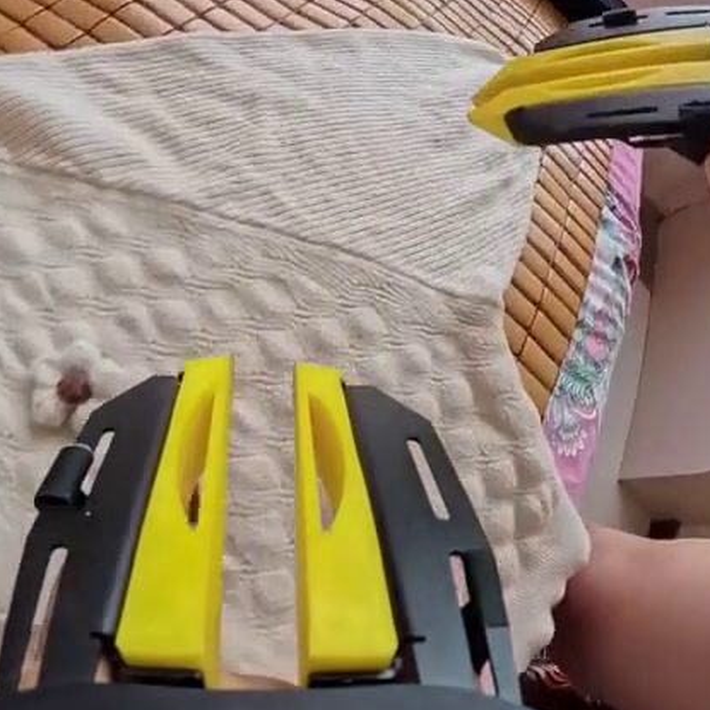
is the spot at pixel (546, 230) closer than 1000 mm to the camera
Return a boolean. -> true
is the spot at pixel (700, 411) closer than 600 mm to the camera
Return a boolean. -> false
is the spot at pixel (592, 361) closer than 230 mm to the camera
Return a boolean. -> false
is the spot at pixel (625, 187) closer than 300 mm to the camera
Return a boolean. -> false
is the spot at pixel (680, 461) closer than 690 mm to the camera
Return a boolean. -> false
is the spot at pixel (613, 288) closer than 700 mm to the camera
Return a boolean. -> true
